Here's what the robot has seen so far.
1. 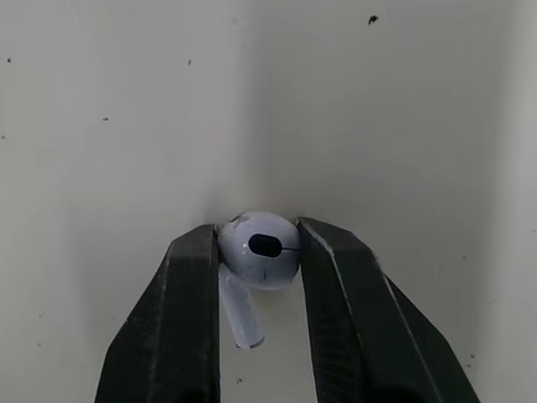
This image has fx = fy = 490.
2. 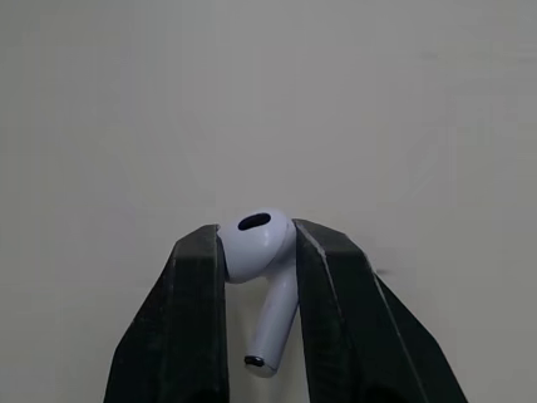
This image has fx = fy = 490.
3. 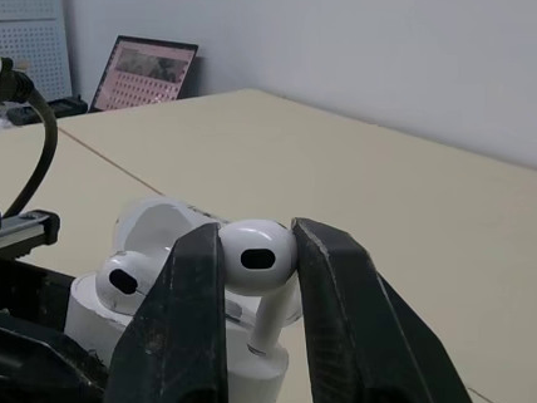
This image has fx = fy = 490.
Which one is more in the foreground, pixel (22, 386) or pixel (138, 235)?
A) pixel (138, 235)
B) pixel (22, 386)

B

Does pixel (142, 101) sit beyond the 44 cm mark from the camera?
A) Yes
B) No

A

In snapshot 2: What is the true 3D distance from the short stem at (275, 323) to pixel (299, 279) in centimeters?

1.2 cm

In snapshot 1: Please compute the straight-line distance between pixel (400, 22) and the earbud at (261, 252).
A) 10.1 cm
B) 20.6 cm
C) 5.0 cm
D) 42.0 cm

C

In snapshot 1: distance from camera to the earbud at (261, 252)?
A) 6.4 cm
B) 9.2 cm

B

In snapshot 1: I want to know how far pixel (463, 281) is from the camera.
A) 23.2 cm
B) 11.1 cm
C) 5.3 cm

B

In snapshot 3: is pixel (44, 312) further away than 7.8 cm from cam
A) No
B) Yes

B

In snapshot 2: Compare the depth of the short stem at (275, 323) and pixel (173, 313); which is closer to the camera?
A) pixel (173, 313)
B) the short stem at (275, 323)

A

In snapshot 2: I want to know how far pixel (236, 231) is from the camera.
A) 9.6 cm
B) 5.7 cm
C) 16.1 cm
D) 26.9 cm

A

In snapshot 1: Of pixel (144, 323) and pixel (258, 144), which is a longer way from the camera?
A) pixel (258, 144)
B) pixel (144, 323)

A

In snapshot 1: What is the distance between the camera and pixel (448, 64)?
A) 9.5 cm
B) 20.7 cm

A

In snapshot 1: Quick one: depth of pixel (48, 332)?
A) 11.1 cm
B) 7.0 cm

A

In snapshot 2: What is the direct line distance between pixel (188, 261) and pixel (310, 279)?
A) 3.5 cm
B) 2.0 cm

B

